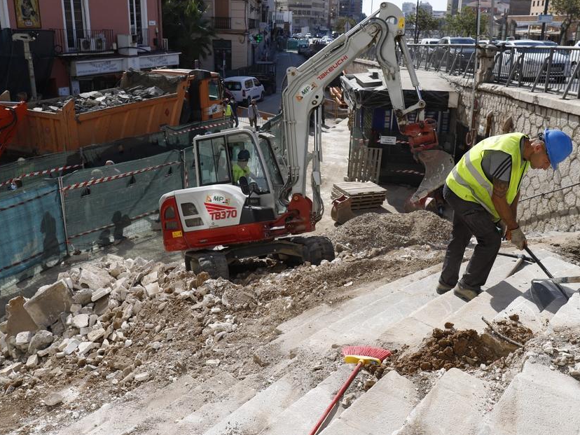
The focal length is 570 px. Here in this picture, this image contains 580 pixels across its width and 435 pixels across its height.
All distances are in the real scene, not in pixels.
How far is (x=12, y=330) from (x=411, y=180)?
1141 centimetres

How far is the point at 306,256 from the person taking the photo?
29.3ft

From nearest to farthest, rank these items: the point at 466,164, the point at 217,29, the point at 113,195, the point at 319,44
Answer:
the point at 466,164 → the point at 113,195 → the point at 217,29 → the point at 319,44

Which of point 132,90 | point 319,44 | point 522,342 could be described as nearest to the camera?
point 522,342

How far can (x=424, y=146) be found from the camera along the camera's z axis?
12.2m

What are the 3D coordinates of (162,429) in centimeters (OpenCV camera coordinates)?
(-94, 158, 431)

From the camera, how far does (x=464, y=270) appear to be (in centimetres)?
639

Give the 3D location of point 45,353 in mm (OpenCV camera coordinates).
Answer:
(-2790, 1557, 6725)

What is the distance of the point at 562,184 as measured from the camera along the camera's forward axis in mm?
9691

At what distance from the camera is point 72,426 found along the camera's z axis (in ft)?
16.2

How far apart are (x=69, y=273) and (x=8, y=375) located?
2.36 m

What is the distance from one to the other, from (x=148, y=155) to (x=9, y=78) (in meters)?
8.62

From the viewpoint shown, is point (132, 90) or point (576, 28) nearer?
point (132, 90)

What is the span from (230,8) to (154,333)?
44937 mm

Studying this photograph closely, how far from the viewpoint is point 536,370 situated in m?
3.27

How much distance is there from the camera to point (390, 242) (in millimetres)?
9707

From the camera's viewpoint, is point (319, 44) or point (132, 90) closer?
point (132, 90)

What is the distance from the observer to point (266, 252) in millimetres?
9173

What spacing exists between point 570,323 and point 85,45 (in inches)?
969

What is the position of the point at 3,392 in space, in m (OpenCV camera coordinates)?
(-2.91, 1.79, 6.02)

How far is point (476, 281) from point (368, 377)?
203 cm

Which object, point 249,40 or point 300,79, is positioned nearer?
point 300,79

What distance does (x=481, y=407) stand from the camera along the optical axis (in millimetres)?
3206
